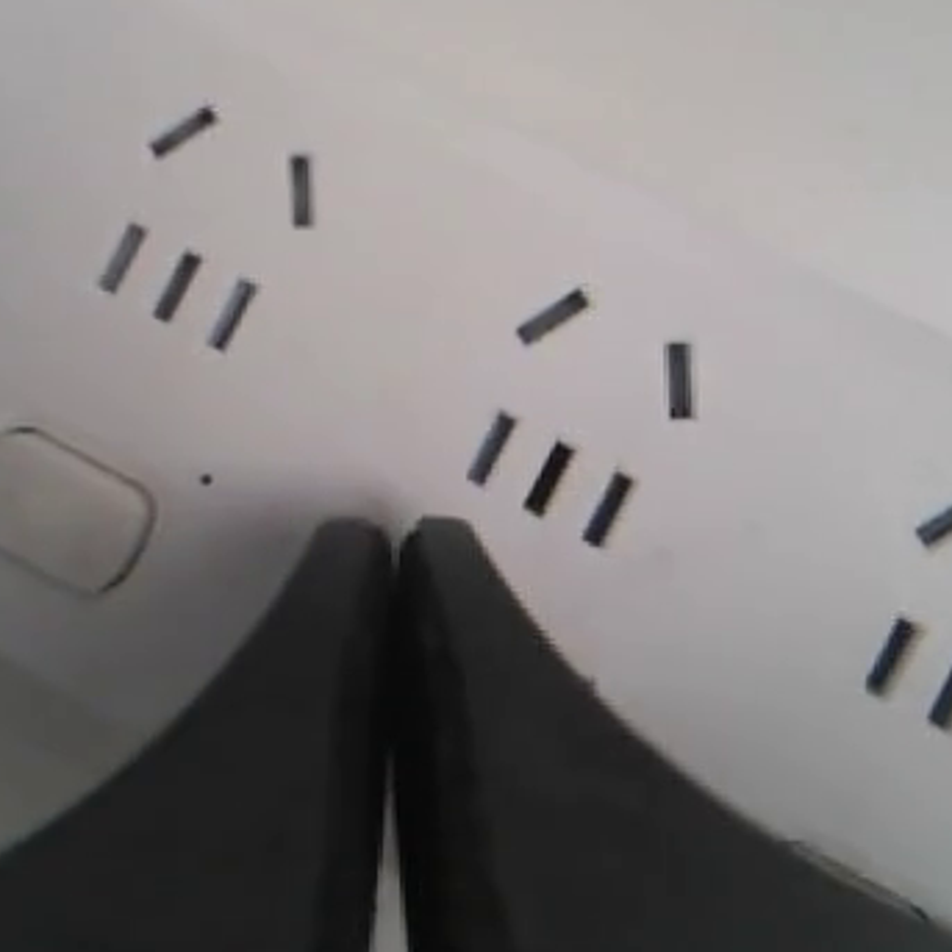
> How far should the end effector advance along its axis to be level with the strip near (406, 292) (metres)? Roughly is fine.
~0.03 m
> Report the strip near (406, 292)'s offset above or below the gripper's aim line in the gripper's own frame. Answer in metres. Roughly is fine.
Up: 0.03 m
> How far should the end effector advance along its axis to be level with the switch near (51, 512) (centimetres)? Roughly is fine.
~2 cm
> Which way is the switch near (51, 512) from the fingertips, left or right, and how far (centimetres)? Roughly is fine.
Left: 3 cm
